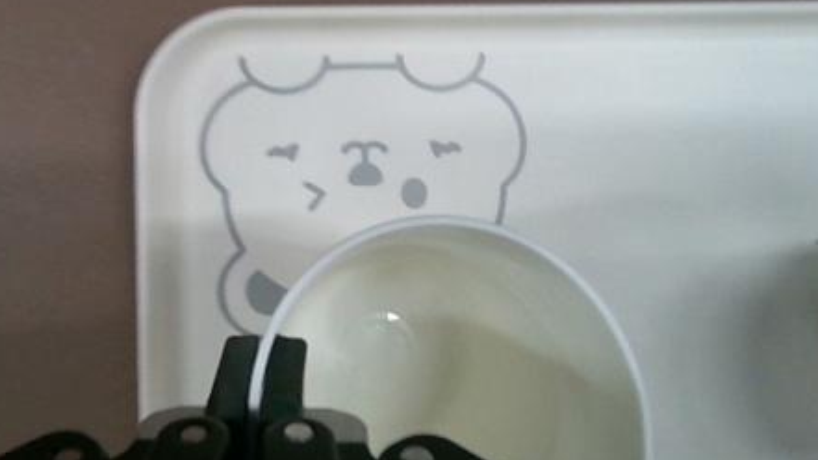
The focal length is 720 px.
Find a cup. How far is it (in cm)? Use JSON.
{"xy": [444, 329], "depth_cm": 21.0}
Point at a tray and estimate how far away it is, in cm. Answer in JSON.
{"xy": [696, 153], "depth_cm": 22.9}
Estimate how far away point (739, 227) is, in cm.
22.8
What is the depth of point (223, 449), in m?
0.115
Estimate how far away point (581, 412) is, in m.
0.170
